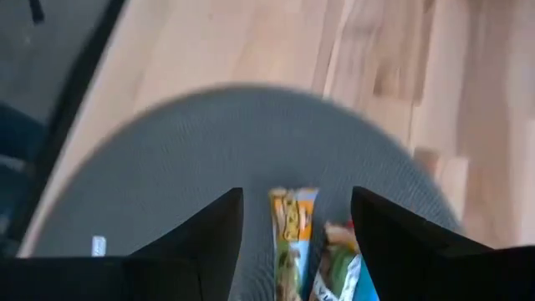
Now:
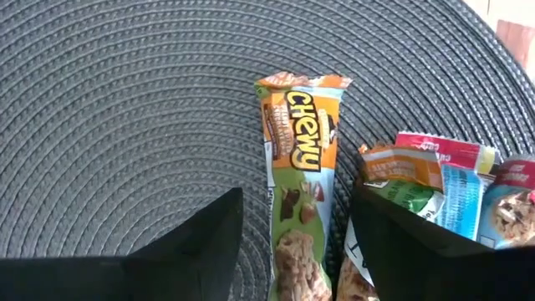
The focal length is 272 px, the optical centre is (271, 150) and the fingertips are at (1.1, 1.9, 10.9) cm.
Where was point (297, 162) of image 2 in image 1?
[286, 237]
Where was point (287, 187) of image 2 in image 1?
[282, 249]
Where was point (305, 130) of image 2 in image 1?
[291, 220]
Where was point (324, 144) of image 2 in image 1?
[301, 227]
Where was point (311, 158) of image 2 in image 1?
[294, 235]
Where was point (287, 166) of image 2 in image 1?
[281, 239]
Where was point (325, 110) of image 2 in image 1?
[304, 208]
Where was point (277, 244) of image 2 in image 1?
[277, 282]
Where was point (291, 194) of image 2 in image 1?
[284, 253]
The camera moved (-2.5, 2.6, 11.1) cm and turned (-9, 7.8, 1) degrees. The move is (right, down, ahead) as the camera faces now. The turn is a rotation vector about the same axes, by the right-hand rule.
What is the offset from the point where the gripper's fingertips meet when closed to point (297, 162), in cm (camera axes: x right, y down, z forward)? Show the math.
In image 1: (286, 237)
Lens distortion: small
Without the rotation = (286, 237) rotated by (9, -7.8, -1) degrees = (250, 192)
Shift in x = 250 - 297 = -47 px
Pixels from centre = 250 - 271 = -21 px
Depth = (focal length * move right - pixels from centre * move ahead) / shift = (272 * (-2.5) - (-21) * 11.1) / (-47) = (-680 - (-233.1)) / (-47) = -446.9 / (-47) = 9.5 cm
Right of the camera = (x - centre x) * depth / focal length = (297 - 271) * 9.5 / 272 = 0.9 cm
Down from the camera = (y - centre y) * depth / focal length = (162 - 150) * 9.5 / 272 = 0.4 cm
Offset = (right, down, depth) - fingertips = (0.9, 0.4, 9.5) - (1.1, 1.9, 10.9) = (-0.2, -1.5, -1.4) cm
Is that point where the fingertips would close? no
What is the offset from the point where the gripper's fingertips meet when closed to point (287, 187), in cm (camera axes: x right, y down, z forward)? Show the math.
In image 1: (282, 249)
Lens distortion: small
Without the rotation = (282, 249) rotated by (9, -7.8, -1) degrees = (246, 203)
Shift in x = 246 - 287 = -41 px
Pixels from centre = 246 - 271 = -25 px
Depth = (focal length * move right - pixels from centre * move ahead) / shift = (272 * (-2.5) - (-25) * 11.1) / (-41) = (-680 - (-277.5)) / (-41) = -402.5 / (-41) = 9.8 cm
Right of the camera = (x - centre x) * depth / focal length = (287 - 271) * 9.8 / 272 = 0.6 cm
Down from the camera = (y - centre y) * depth / focal length = (187 - 150) * 9.8 / 272 = 1.3 cm
Offset = (right, down, depth) - fingertips = (0.6, 1.3, 9.8) - (1.1, 1.9, 10.9) = (-0.5, -0.6, -1.1) cm
Is that point where the fingertips would close? yes
